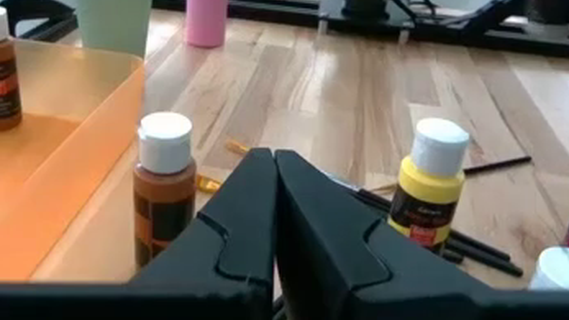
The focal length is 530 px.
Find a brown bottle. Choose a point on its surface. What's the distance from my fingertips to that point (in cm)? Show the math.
Where the fingertips would meet: pixel (272, 184), depth ≈ 11.0 cm
Brown bottle: pixel (163, 174), depth ≈ 26.7 cm
Forward = object depth − fingertip depth = 26.7 − 11.0 = 15.7 cm
Right of the fingertips ≈ -4.0 cm
Down from the fingertips ≈ 2.3 cm
Distance = √(forward² + right² + down²) = √(15.7² + (-4.0)² + 2.3²) = 16.4 cm
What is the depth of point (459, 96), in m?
0.55
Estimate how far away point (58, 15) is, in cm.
71.9
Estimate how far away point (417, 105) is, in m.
0.52
